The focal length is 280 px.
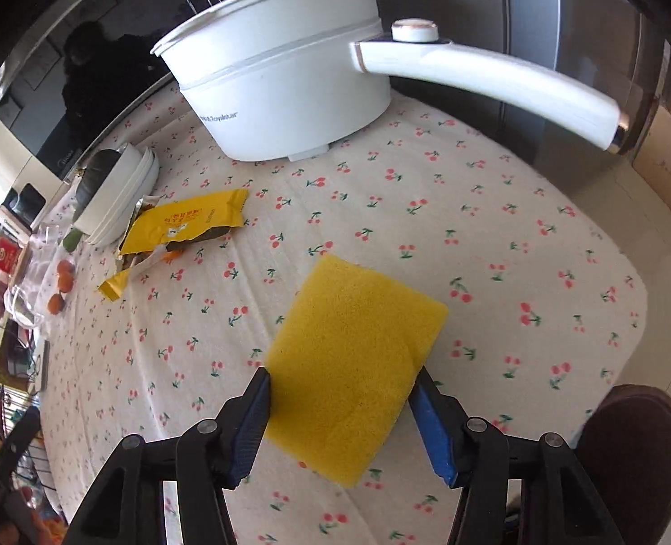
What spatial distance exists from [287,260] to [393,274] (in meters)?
0.08

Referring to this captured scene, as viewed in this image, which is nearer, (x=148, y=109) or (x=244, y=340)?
(x=244, y=340)

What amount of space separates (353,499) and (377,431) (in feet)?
0.21

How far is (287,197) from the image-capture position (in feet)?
0.79

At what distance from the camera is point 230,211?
231 mm

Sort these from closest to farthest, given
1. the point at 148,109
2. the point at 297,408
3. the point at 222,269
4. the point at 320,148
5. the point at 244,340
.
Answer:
the point at 297,408, the point at 244,340, the point at 222,269, the point at 320,148, the point at 148,109

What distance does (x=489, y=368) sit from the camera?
0.425 feet

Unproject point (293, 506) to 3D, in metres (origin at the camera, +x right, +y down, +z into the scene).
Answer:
(-0.025, 0.131, 0.115)

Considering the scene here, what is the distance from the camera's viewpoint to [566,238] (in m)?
0.15

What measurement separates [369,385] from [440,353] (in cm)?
6.6

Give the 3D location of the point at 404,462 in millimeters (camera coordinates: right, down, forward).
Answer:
(36, 98, 116)

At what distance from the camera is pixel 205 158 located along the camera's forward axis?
0.33 m

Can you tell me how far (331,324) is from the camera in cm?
10.8

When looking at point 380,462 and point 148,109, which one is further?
point 148,109

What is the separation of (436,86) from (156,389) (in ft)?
1.79

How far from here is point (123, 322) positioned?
0.24 metres

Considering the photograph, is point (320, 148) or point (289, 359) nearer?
point (289, 359)

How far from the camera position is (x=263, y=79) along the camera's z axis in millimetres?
179

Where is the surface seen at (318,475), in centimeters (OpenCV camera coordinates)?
(-1.0, 11.1, 12.2)

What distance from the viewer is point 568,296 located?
0.13 metres

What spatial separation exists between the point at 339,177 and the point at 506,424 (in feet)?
0.73

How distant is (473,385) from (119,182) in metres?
0.44

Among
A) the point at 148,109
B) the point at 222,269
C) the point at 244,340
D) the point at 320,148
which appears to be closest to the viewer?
the point at 244,340
